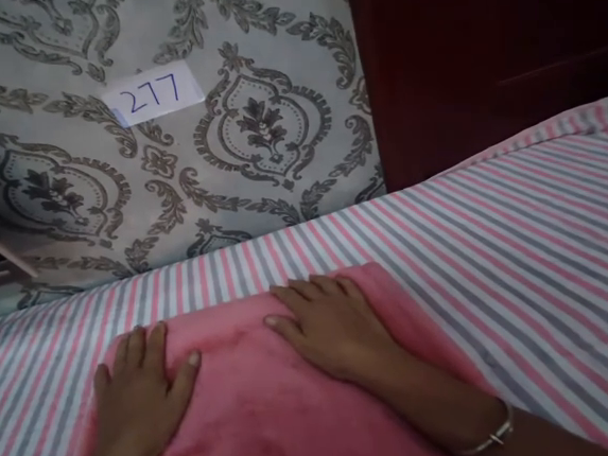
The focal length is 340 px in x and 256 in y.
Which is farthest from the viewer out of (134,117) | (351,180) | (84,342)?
(351,180)

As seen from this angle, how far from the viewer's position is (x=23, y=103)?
368 millimetres

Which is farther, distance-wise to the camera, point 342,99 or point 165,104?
point 342,99

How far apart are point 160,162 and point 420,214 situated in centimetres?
42.3

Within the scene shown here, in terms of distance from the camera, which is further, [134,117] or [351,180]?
[351,180]

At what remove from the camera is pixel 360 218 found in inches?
23.59

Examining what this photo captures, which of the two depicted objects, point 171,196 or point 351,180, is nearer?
point 171,196

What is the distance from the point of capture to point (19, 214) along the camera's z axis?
471 mm

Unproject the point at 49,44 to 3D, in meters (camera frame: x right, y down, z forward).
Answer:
(-0.303, -0.287, 0.332)

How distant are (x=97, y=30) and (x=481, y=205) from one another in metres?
0.613

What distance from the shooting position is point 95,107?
40.1 cm

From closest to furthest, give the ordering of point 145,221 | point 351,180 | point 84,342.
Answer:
point 84,342
point 145,221
point 351,180

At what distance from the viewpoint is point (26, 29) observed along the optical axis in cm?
31.5

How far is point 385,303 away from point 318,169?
0.327 m

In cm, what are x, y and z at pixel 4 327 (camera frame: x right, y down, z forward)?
(-53.0, 23.4, 55.0)

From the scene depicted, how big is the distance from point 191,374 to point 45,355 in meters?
0.298

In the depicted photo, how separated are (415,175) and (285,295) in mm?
407

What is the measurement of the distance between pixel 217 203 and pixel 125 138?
0.678 ft

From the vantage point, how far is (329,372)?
0.331m

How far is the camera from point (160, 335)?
0.404 meters

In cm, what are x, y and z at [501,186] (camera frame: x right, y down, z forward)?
(30.9, -9.3, 60.7)

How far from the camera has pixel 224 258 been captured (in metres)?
0.579

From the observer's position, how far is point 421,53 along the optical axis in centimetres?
47.0
